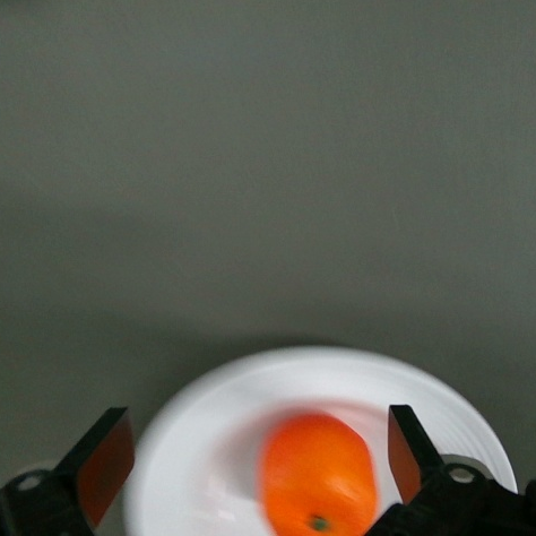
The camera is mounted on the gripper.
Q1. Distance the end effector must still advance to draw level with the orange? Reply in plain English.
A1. 0.046 m in the pointing direction.

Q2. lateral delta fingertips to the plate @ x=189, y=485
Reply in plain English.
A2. That's 0.049 m left.

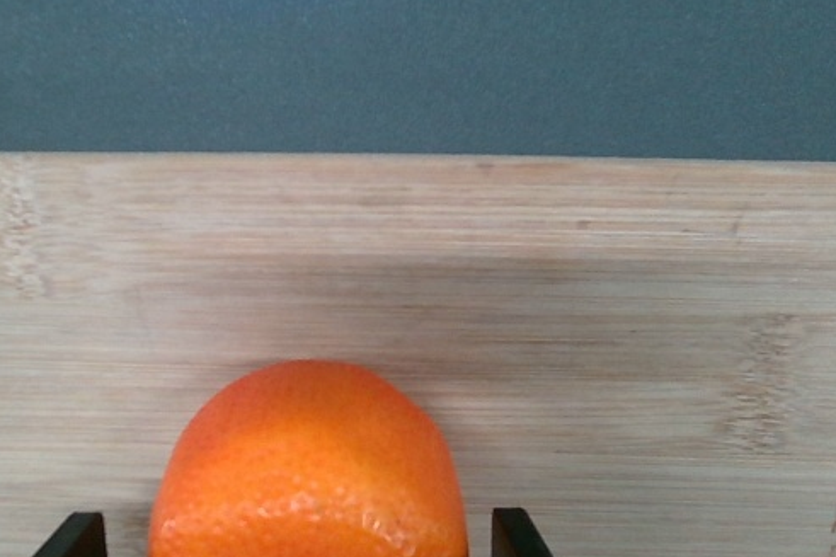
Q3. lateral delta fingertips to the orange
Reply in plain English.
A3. That's 0.004 m right.

